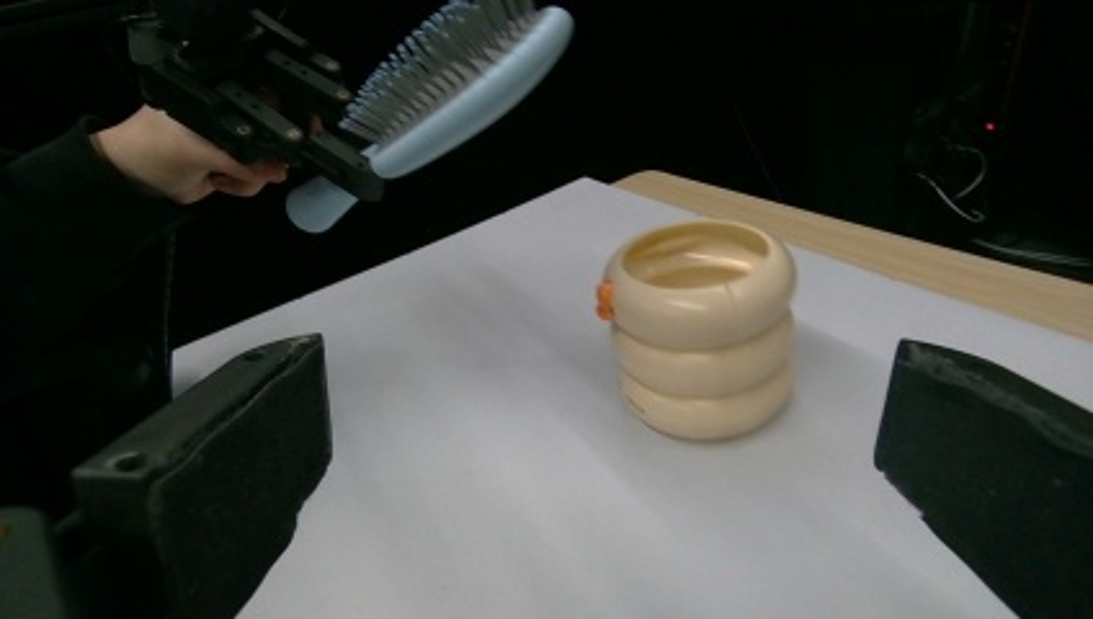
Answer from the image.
Q1. The spot occupied by the cream ribbed cup seen at column 674, row 331 is where the light blue hairbrush seen at column 480, row 52 needs to end up; what move in the camera's left/right, up/down and forward/back directions gets it there? (in metres)
A1. Right 0.088 m; down 0.109 m; forward 0.065 m.

Q2. Is the cream ribbed cup too wide to grasp if the fingers open to 0.2 m? Answer yes or no.
A2. No.

